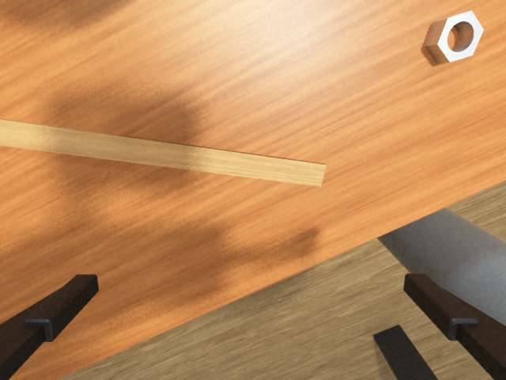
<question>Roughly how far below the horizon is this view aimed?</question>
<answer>roughly 69°</answer>
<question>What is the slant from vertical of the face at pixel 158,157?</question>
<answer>roughly 90°</answer>
